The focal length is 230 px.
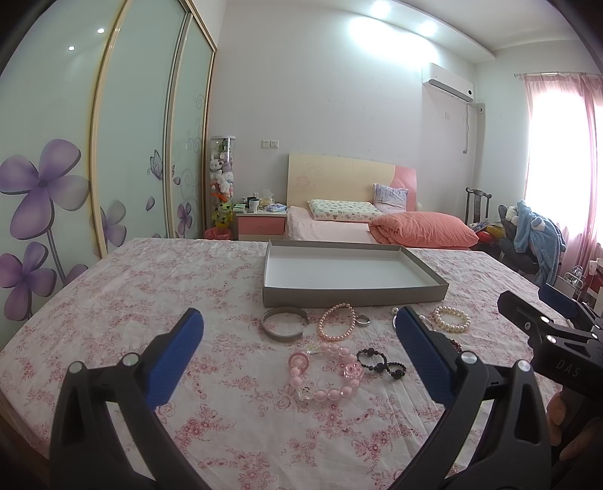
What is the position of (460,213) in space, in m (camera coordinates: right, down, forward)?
(2.276, -0.467, 2.711)

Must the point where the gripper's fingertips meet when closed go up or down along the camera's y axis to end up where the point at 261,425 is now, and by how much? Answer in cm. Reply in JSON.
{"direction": "down", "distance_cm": 12.4}

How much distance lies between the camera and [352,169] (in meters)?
2.310

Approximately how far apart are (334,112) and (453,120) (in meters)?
1.710

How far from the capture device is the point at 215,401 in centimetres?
17.3

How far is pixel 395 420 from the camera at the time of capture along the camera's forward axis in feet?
0.525

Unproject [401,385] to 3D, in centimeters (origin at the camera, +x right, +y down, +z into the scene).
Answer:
(11.1, 15.3, 20.2)

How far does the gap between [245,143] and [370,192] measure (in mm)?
1426

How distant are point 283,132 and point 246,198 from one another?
2.610ft

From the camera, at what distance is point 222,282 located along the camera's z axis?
38.6 centimetres

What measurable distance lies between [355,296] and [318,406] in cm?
18.3

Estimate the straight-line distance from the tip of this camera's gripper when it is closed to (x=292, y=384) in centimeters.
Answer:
12.6

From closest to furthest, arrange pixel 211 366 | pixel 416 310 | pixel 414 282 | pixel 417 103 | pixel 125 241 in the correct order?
1. pixel 211 366
2. pixel 416 310
3. pixel 414 282
4. pixel 125 241
5. pixel 417 103

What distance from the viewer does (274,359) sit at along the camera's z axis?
0.782 ft

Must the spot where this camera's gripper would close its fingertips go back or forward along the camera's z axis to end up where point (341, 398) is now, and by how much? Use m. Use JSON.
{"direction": "forward", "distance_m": 0.060}

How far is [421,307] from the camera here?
346 mm

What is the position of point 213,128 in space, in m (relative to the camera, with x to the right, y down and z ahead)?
(-0.906, -1.222, 2.067)

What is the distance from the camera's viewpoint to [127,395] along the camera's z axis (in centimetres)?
4.3

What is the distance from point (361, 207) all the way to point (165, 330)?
82.41 inches

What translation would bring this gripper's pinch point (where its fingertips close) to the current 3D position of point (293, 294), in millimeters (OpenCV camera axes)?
(-10, 34, 194)

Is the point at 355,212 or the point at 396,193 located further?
the point at 396,193

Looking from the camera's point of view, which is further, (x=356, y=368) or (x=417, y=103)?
(x=417, y=103)

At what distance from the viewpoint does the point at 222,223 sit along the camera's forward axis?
2191 millimetres

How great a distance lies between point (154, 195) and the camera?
1.263m

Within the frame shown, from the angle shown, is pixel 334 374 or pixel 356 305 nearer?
pixel 334 374

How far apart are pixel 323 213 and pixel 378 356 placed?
5.843 feet

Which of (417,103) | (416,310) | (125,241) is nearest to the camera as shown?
(416,310)
